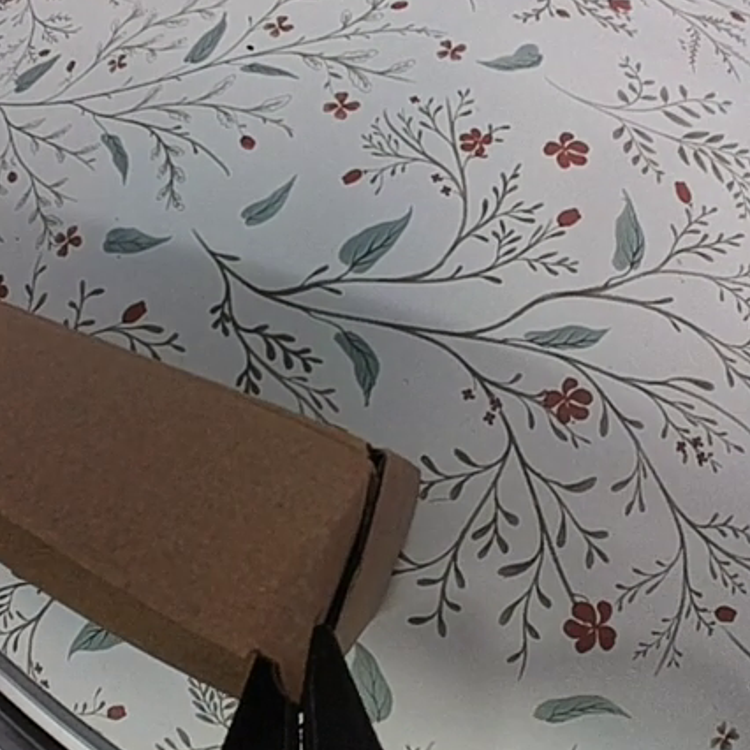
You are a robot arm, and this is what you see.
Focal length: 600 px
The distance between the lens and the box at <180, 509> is 101 millimetres.
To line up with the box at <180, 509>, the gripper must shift left.
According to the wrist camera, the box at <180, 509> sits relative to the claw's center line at 18 millimetres up.
